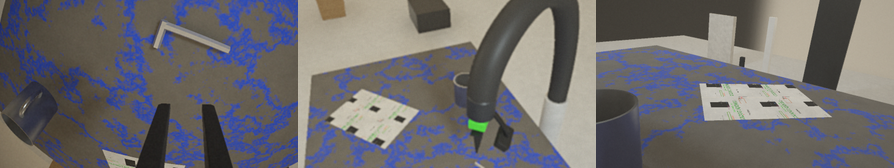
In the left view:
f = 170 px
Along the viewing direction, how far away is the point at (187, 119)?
271 mm
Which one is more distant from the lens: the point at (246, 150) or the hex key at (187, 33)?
The point at (246, 150)
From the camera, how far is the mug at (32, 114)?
270 mm
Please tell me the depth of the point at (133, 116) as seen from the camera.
293 mm
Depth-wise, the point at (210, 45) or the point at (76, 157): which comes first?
The point at (210, 45)
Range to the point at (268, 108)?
223 mm
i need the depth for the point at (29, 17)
224 mm
